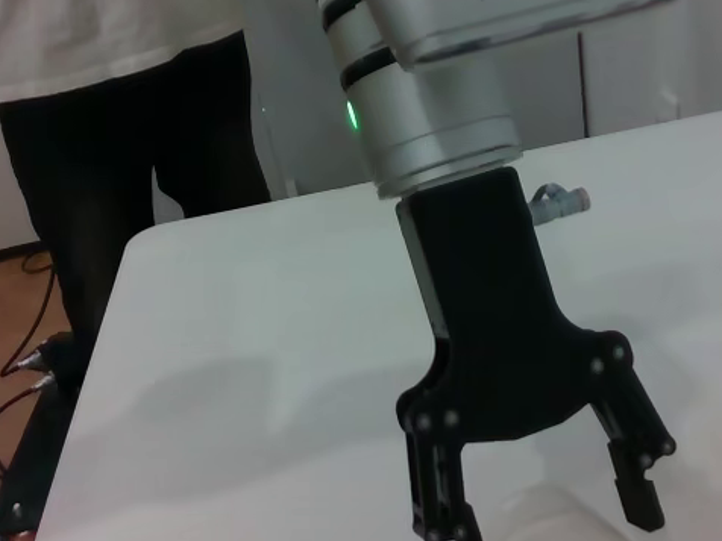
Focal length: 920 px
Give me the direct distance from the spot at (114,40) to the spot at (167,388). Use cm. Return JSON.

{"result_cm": 67.9}

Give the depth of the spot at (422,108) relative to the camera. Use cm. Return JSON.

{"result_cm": 29.4}

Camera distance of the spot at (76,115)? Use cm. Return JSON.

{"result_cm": 120.5}

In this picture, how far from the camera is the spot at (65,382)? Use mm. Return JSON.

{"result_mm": 1750}

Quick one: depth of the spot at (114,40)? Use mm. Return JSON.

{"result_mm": 1132}

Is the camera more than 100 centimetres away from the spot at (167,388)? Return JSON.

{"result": false}

